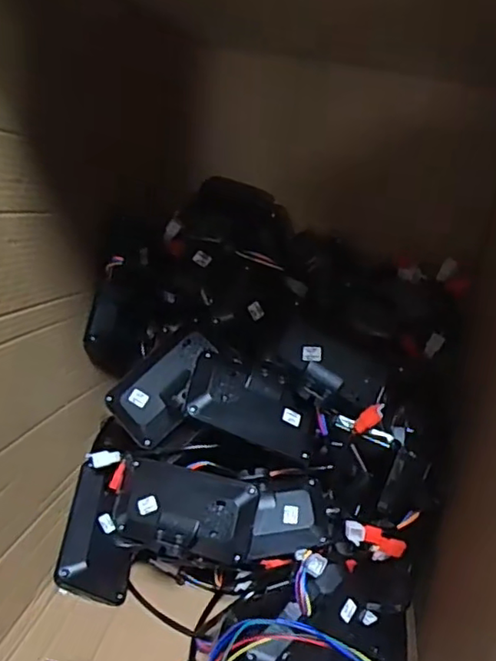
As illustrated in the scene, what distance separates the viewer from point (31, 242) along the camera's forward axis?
558 mm

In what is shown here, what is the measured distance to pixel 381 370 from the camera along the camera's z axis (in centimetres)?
69.5

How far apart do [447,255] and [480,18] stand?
0.254 metres

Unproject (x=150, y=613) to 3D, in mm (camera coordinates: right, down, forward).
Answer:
(-113, 328, 678)

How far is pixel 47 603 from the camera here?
0.611 meters

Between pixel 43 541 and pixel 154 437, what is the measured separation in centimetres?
16.5

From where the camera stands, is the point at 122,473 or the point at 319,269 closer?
the point at 122,473

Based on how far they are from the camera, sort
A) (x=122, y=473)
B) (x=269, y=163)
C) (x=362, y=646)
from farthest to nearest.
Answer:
(x=269, y=163)
(x=122, y=473)
(x=362, y=646)

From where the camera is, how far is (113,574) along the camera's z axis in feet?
2.196

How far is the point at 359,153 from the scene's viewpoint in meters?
0.789

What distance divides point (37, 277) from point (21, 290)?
0.032m

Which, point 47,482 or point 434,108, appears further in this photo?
point 434,108

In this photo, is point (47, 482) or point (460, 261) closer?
point (47, 482)

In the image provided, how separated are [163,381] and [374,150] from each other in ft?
1.275

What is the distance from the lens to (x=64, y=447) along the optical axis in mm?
691

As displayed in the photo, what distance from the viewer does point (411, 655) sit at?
62.2cm

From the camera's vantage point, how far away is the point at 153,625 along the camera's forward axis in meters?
0.664

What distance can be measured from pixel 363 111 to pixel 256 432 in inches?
16.32

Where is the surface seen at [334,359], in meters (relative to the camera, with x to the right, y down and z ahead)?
(0.099, 0.034, 0.696)

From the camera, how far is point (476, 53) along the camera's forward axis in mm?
709

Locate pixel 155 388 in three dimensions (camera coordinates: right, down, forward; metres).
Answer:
(-0.110, 0.070, 0.721)

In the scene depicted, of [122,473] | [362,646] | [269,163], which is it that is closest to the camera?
[362,646]

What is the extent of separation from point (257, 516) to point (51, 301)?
1.068ft
